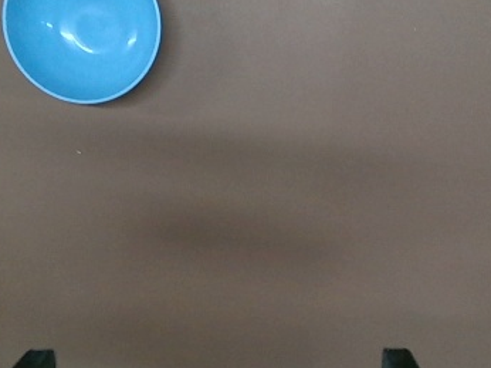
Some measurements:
1. Sideways and up-down adjustment to point the claw at the blue bowl at 83,22 in millimetres? Just the number. Count right and up as positive.
(-149, 151)
2. How much approach distance remains between the fingertips and the blue bowl at 83,22 in millimetres? Just the number.
352
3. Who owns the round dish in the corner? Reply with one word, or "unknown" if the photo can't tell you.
Unknown
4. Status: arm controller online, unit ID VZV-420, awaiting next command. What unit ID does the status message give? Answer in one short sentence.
The unit ID is VZV-420.
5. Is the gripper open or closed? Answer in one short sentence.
The gripper is open, with its two dark fingertips far apart.
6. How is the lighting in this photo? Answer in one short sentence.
The lighting is rather dim, with soft shadows across the brown surface.
